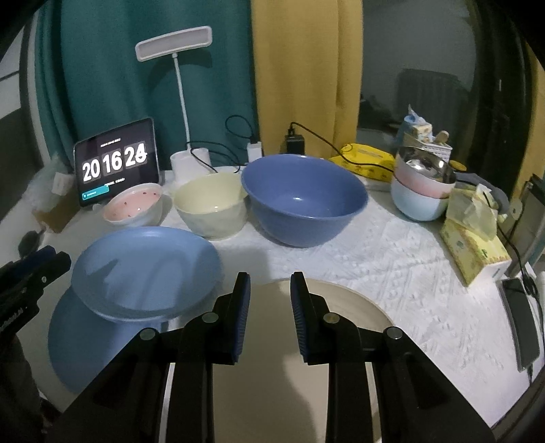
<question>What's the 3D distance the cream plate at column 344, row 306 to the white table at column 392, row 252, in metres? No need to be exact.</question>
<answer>0.13 m</answer>
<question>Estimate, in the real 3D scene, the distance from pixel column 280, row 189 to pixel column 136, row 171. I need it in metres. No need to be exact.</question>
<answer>0.35 m</answer>
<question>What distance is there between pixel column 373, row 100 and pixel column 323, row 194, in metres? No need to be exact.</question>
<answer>0.52 m</answer>
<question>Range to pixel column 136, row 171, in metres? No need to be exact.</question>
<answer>0.41 m</answer>
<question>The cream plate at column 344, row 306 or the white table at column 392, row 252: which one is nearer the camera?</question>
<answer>the cream plate</answer>
